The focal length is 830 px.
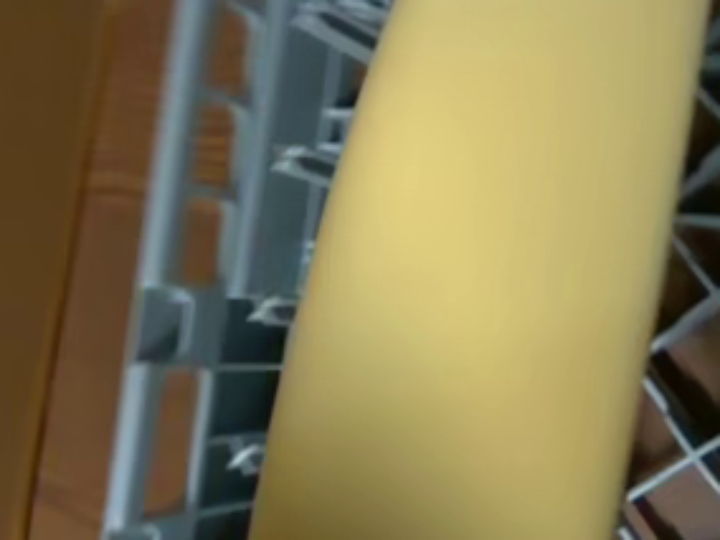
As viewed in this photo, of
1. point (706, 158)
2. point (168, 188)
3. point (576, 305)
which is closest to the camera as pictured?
point (576, 305)

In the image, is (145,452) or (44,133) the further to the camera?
(44,133)

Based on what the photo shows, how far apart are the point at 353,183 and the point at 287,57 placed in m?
0.293

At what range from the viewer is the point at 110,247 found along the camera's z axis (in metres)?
0.485

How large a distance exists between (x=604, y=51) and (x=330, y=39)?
0.250 m

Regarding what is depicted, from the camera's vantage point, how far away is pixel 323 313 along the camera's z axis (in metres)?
0.069

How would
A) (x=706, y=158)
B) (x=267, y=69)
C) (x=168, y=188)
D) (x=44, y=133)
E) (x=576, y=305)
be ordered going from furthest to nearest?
1. (x=44, y=133)
2. (x=267, y=69)
3. (x=168, y=188)
4. (x=706, y=158)
5. (x=576, y=305)

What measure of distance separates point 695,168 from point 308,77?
0.164 m

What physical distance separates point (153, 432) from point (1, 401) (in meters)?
0.212

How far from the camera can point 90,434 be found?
18.93 inches

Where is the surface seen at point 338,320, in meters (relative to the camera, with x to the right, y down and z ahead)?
(-0.002, 0.004, 0.068)

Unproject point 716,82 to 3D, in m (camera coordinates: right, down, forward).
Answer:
(0.123, -0.065, 0.292)

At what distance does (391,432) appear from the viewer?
0.064m

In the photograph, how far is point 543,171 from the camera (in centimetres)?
6.6

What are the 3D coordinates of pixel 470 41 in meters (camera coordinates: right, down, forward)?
(0.009, -0.019, 0.070)

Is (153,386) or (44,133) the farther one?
(44,133)

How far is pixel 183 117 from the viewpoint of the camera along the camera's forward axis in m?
0.317

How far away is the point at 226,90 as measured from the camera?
1.106 feet

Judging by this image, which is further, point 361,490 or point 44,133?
point 44,133

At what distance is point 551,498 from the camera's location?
0.199ft

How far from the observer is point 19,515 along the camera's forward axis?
1.659 feet
